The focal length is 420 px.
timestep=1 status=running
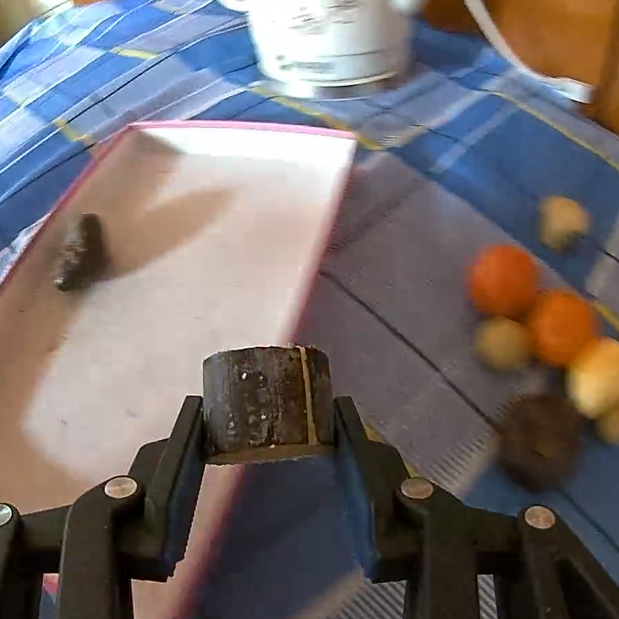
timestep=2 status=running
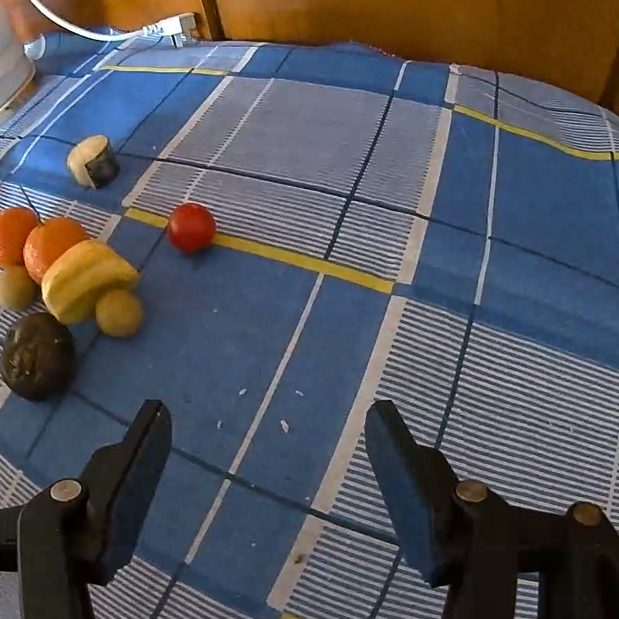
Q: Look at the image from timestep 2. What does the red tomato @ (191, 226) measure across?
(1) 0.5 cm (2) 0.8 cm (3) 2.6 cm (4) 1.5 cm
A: 3
